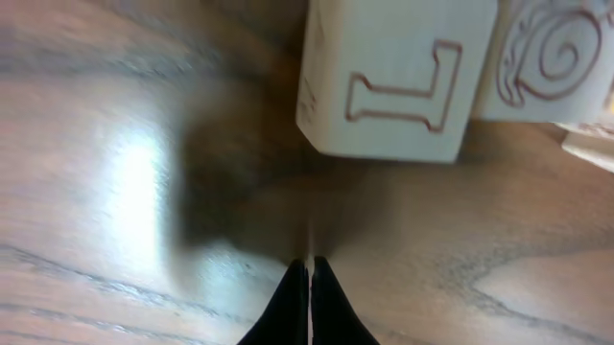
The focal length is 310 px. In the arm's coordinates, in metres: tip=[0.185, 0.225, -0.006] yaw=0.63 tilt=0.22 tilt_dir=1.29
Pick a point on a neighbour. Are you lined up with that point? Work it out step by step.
Neighbour: pixel (552, 57)
Going straight down, the gripper lands at: (299, 270)
Gap right in the picture ≈ 0.042 m
Gap up in the picture ≈ 0.065 m
Picture right, in the arm's axes = (cos(yaw), sin(yaw)) = (cos(0.63), sin(0.63)) = (0.808, 0.589)
Picture up, in the arm's axes = (-sin(yaw), cos(yaw)) = (-0.589, 0.808)
Move = gap right * picture right + gap up * picture up = 0.042 * (0.808, 0.589) + 0.065 * (-0.589, 0.808) = (-0.004, 0.077) m
Goal = tip + move = (0.185, 0.225) + (-0.004, 0.077) = (0.181, 0.302) m
Distance to move = sqrt((-0.004)^2 + 0.077^2) = 0.077 m
Lined up (within 0.02 m)? 0.077 >= 0.02, so no
